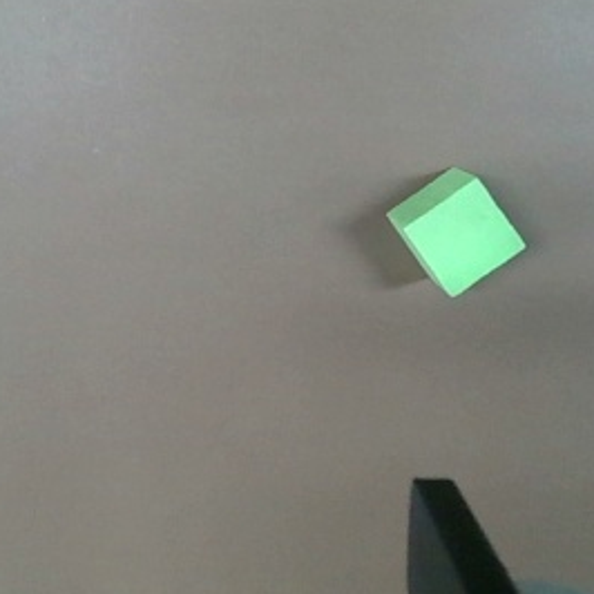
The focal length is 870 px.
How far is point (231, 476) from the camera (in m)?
0.66
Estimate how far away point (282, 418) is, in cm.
65.9
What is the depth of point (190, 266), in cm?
64.6
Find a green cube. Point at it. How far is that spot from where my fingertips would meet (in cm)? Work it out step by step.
Where the fingertips would meet: pixel (156, 524), depth ~ 16.4 cm
Green cube: pixel (454, 226), depth ~ 57.9 cm
Forward = object depth - fingertip depth = 57.9 - 16.4 = 41.5 cm
Right of the fingertips ~ 17.4 cm
Down from the fingertips ~ -4.3 cm
Distance = sqrt(forward**2 + right**2 + down**2) = sqrt(41.5**2 + 17.4**2 + (-4.3)**2) = 45.2 cm
